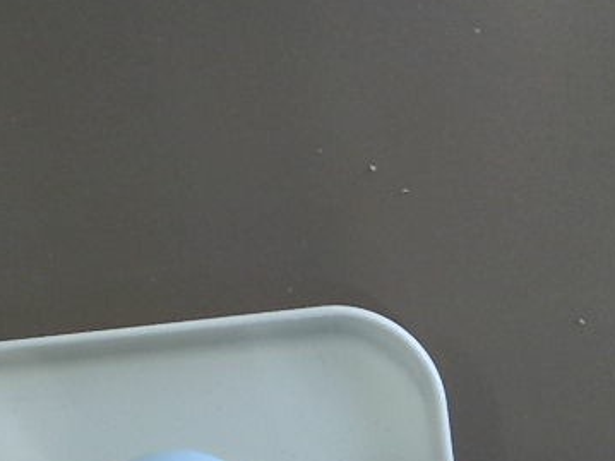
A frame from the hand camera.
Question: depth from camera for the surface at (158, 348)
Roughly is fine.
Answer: 272 millimeters

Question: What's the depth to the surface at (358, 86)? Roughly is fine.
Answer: 268 millimeters

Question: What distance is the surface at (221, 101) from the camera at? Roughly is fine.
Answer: 272 millimeters

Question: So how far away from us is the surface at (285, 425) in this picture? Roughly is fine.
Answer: 269 millimeters

